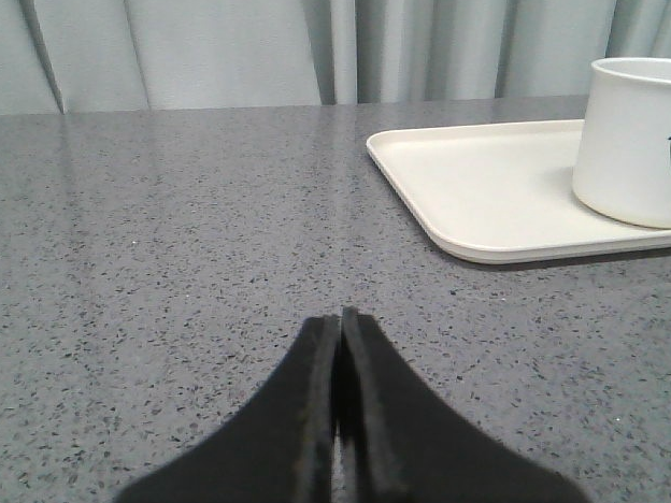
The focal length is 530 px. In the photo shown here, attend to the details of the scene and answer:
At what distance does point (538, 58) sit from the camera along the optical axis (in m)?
0.64

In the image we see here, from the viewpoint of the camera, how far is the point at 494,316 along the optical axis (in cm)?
24.6

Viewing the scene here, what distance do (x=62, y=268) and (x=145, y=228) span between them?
5.5 centimetres

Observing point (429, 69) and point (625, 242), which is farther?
point (429, 69)

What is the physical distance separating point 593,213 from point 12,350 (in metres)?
0.33

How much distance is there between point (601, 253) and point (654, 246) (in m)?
0.03

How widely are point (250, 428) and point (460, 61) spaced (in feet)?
2.05

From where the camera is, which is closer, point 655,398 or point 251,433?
point 251,433

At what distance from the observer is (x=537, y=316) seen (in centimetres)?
24.6

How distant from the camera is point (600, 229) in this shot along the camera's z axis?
0.32m

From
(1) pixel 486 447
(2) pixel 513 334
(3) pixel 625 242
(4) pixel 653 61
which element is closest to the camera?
(1) pixel 486 447

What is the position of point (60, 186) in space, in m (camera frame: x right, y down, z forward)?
(-0.199, -0.047, 0.385)

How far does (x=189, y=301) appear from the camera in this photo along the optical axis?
257 millimetres

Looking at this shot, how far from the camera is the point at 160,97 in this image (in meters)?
0.57

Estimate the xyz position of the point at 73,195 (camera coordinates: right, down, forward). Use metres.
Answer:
(-0.183, -0.040, 0.371)

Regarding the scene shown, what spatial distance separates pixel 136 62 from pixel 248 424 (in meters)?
0.56

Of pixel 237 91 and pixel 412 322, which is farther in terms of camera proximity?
pixel 237 91

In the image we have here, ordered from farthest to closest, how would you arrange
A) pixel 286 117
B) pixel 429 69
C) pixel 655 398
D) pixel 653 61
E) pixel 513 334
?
pixel 429 69 → pixel 286 117 → pixel 653 61 → pixel 513 334 → pixel 655 398

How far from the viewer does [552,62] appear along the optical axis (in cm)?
64.0

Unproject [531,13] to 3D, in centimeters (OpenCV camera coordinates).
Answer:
(23.2, -28.1, 61.5)

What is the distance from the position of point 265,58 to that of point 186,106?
0.335 feet

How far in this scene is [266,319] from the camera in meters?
0.24

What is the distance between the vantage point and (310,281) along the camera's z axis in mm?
272
